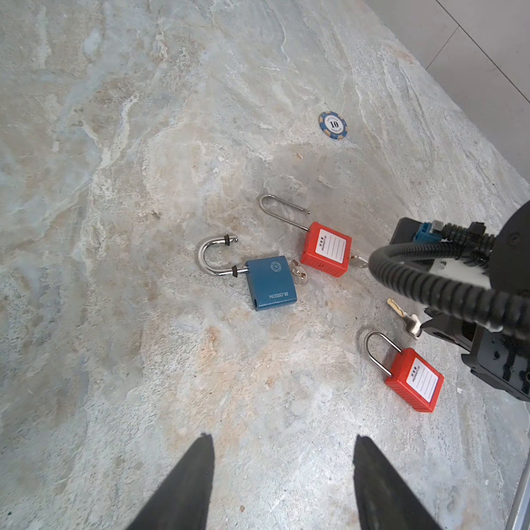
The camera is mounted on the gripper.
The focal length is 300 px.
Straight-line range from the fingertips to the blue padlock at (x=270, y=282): 18.4 centimeters.
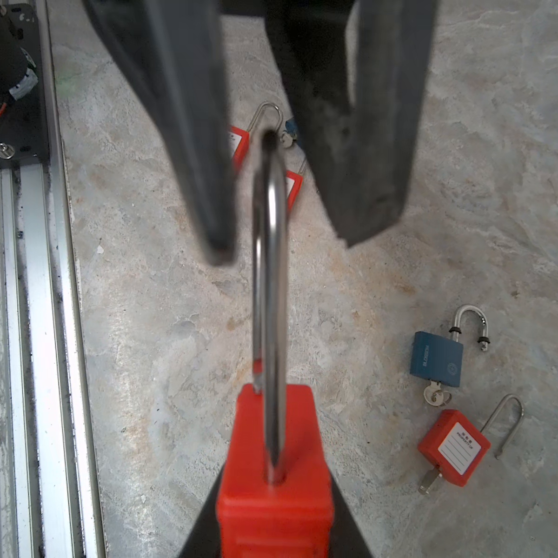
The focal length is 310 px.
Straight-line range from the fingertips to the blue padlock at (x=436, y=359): 25.4 centimeters.
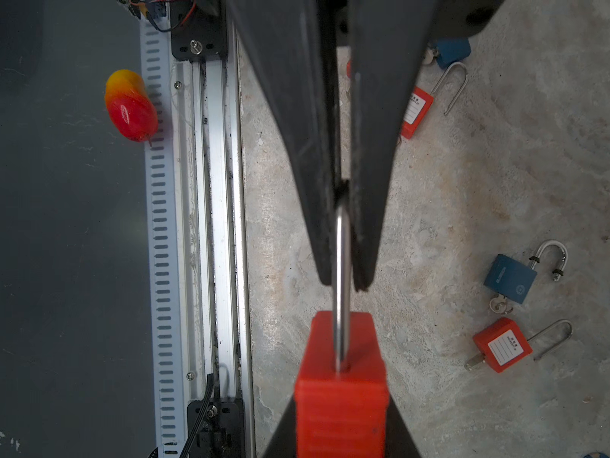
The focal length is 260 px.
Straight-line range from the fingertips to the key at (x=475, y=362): 27.0 centimeters.
